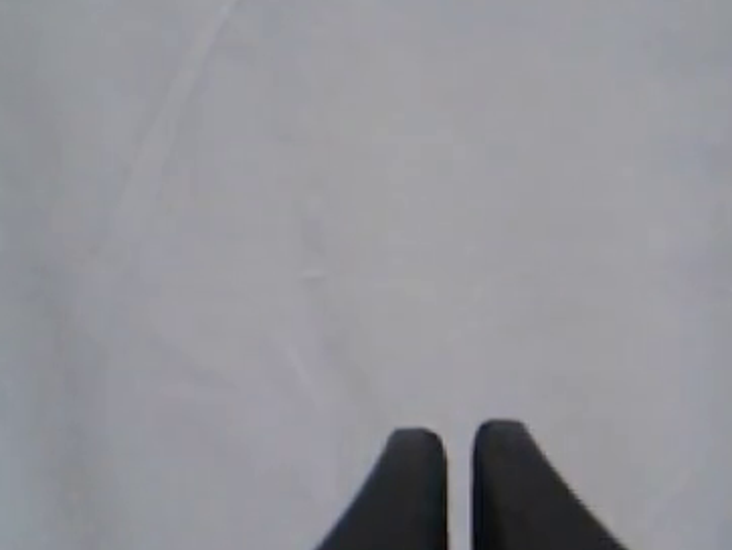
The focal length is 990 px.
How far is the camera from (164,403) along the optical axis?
74.3 cm

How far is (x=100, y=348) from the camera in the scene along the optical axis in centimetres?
74.9

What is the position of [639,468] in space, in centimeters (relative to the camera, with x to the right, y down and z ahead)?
(19.5, 13.8, 70.4)

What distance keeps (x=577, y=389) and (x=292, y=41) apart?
1.073 feet

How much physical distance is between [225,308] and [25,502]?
20.6 cm

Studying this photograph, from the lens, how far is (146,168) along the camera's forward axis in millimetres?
746

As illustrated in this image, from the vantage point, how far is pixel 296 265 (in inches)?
28.78

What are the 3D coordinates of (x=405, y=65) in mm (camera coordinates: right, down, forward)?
(29, -152, 723)

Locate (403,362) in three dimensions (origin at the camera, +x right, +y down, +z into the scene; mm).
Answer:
(27, 64, 721)

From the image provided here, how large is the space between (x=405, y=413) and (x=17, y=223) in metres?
0.320

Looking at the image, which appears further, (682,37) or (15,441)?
(15,441)

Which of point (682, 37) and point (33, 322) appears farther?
point (33, 322)

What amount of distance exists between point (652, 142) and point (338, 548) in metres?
0.659

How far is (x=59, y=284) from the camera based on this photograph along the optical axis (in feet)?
2.469

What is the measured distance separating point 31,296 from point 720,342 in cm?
50.3

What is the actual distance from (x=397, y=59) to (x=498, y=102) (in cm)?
8.0

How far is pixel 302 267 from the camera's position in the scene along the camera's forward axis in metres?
0.730

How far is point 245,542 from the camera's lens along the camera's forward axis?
2.419ft

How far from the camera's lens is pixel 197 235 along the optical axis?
74.0cm

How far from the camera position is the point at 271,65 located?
0.735 metres
